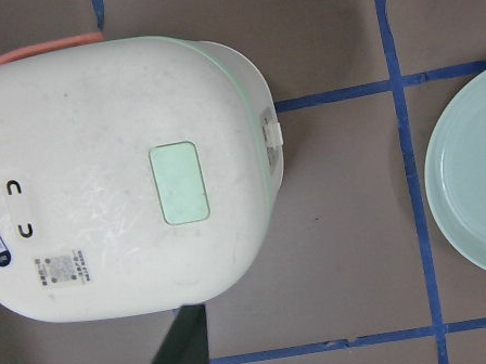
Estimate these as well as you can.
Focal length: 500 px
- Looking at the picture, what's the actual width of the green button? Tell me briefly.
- The real width of the green button is roughly 1.0 in.
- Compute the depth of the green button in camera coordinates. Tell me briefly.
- In camera coordinates, the green button has a depth of 10.9 in.
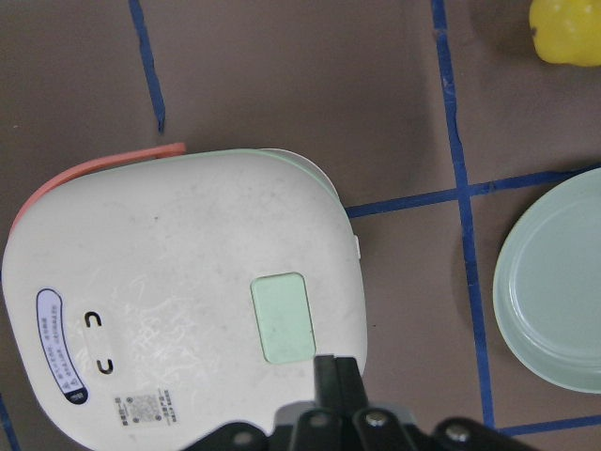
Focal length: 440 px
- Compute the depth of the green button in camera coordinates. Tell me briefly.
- In camera coordinates, the green button has a depth of 8.2 in.
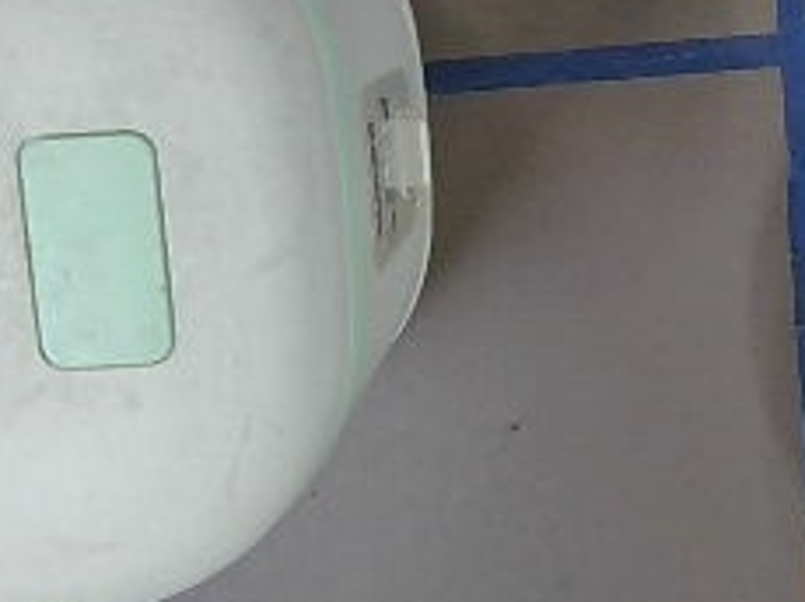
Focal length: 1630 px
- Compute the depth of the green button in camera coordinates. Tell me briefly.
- In camera coordinates, the green button has a depth of 12.0 in.
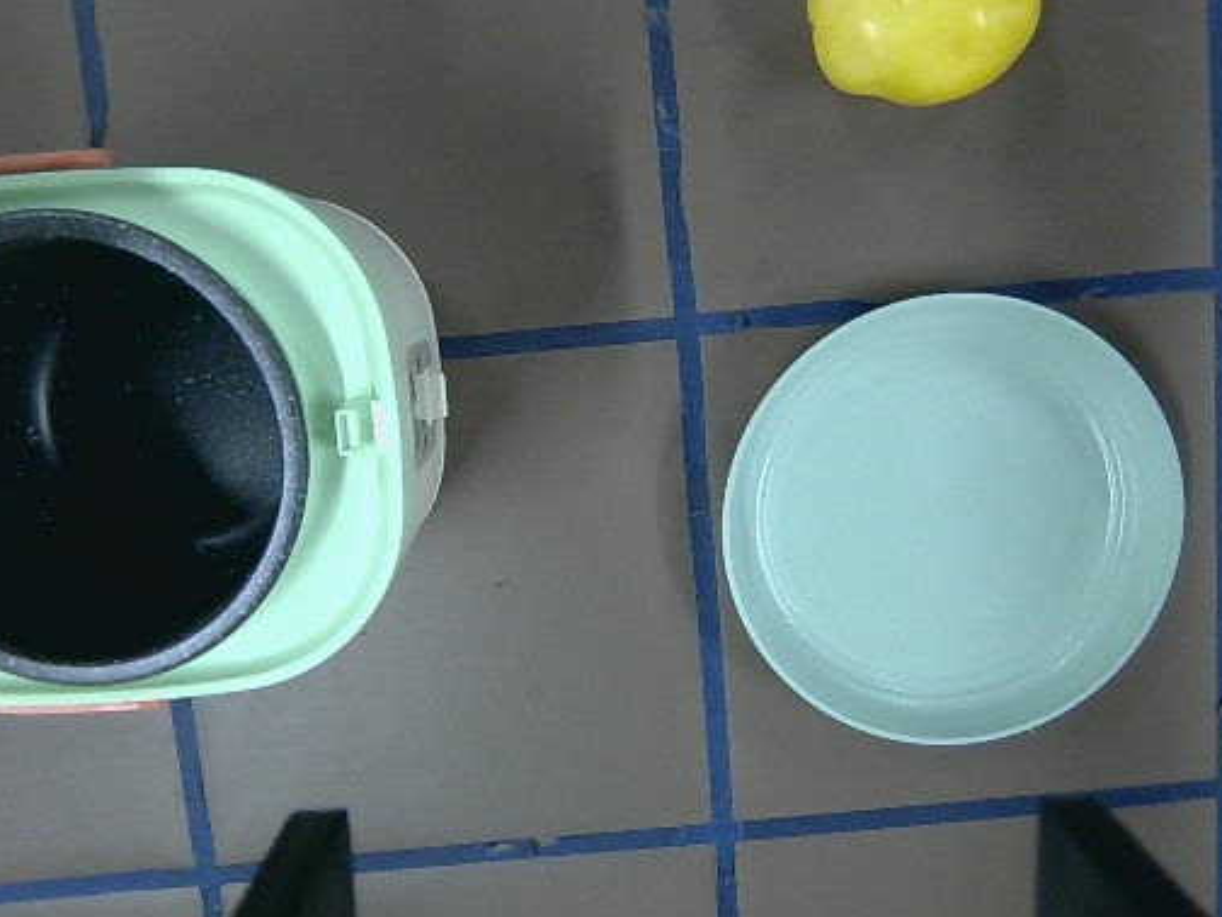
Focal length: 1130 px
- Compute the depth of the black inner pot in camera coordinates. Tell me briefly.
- In camera coordinates, the black inner pot has a depth of 17.3 in.
